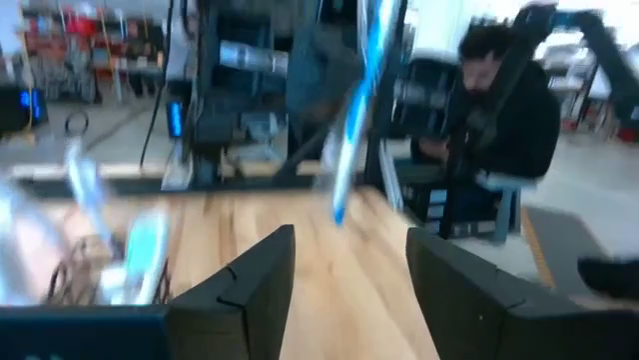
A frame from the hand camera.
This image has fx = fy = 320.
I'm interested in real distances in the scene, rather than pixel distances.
Q: Checking: how far is the spot at pixel (359, 193) from the spot at pixel (420, 239)? Roughly is fine.
A: 66 centimeters
Q: Measure the spot at pixel (314, 213) to the spot at pixel (484, 121), straight line. Roughly is fine.
A: 45 centimeters
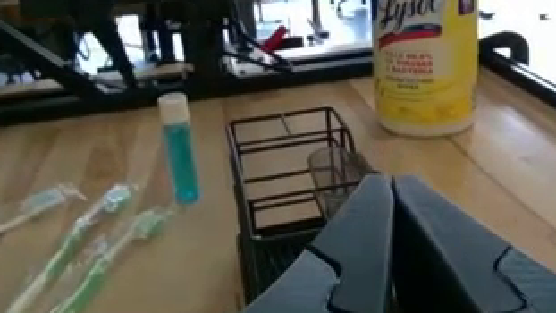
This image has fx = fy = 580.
Q: Checking: how far is the spot at pixel (497, 145) from the spot at pixel (349, 81)? Roughly is fine.
A: 25 centimeters
Q: Measure the spot at pixel (428, 219) to the spot at pixel (138, 303), straight line. Roughly is fine.
A: 34 centimeters
